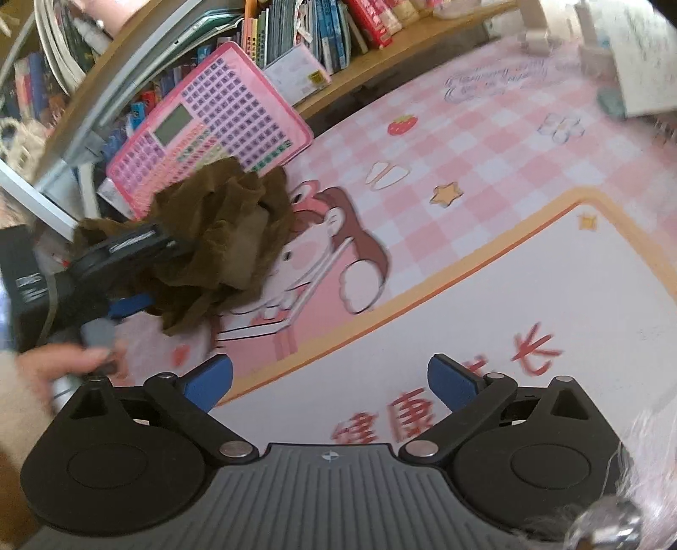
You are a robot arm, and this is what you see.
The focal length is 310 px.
(1) Estimate depth: the book seen at (x=330, y=35). In meters, please. Leave out the unit.
Solution: 0.390
(2) is the spot at (x=197, y=78) nearer to camera compared to the star seen at (x=447, y=194)
Solution: No
(3) camera to the spot at (x=339, y=368) distance pls
In meters, please. Leave out the unit.
Solution: 0.207
(4) Range to the spot at (x=463, y=199)? In meters, please. Leave out the unit.
Solution: 0.219
(5) What's the distance from my viewpoint to the spot at (x=353, y=436)? In meters, please. Leave out the unit.
Solution: 0.175
(6) What is the Euclidean distance between the book seen at (x=330, y=35) and the star seen at (x=447, y=194)? In meters, please. Leave out the unit.
Solution: 0.371
